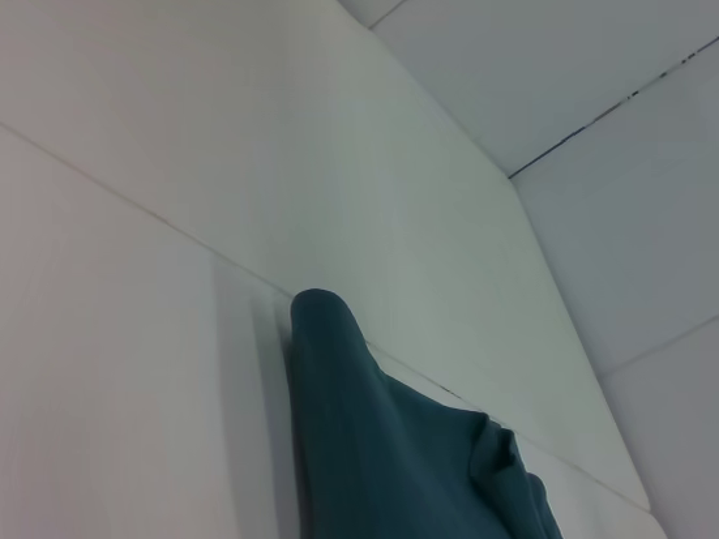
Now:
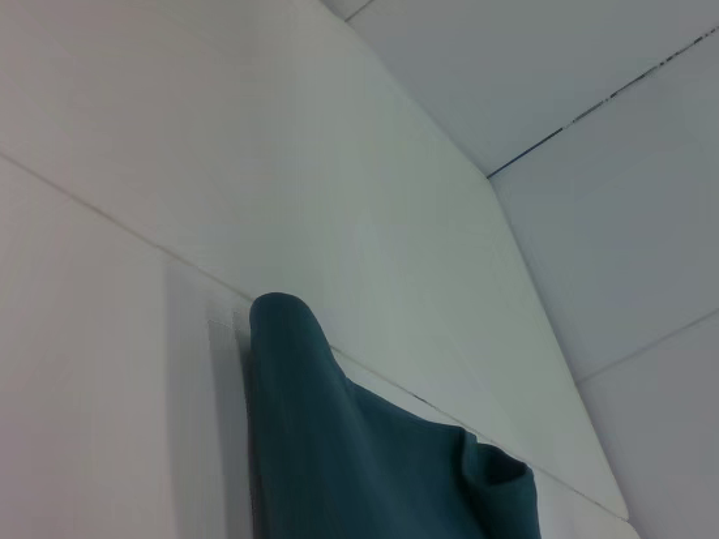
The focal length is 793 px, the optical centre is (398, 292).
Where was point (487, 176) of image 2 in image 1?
[508, 176]
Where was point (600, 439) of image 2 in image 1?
[622, 432]
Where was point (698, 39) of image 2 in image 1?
[716, 39]
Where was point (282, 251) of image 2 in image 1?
[316, 251]
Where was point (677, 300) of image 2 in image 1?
[697, 296]
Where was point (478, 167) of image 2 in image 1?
[499, 168]
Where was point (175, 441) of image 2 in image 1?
[228, 425]
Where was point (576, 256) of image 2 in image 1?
[596, 254]
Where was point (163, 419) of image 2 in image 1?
[217, 405]
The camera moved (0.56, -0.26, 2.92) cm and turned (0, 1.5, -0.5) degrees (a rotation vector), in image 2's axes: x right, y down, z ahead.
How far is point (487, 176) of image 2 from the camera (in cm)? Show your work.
In image 1: (508, 176)
Lens distortion: small
Corrected for the turn = (508, 176) rotated by (0, -1.5, 0.5) degrees = (488, 177)
Parallax in x = 488 − 487 = 1 px, too small to triangulate
Depth by eye ≈ 127.7 cm
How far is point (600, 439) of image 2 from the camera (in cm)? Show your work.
In image 1: (622, 432)
Lens distortion: small
Corrected for the turn = (622, 432) rotated by (0, -1.5, 0.5) degrees = (599, 433)
Parallax in y = 433 − 439 = -6 px, too small to triangulate
Depth by eye ≈ 101.7 cm
